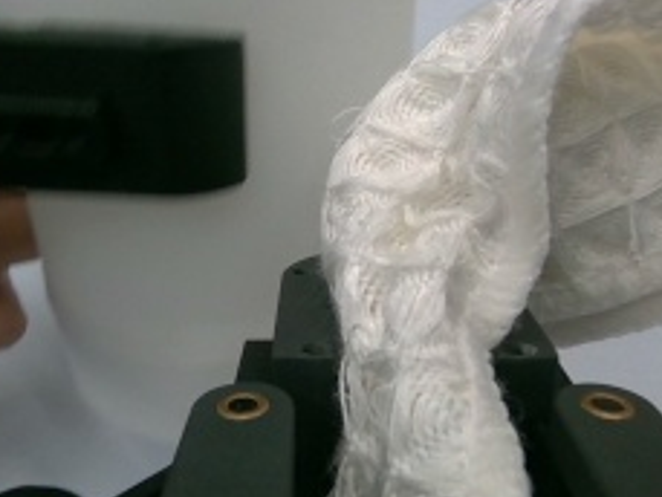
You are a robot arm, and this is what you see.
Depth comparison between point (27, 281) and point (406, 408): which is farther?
point (27, 281)
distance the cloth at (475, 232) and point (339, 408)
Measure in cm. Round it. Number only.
3
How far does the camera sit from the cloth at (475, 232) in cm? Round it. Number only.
8
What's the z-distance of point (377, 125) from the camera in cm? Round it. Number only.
9
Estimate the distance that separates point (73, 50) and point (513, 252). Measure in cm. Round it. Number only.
6
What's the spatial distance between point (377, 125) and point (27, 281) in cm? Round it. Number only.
26
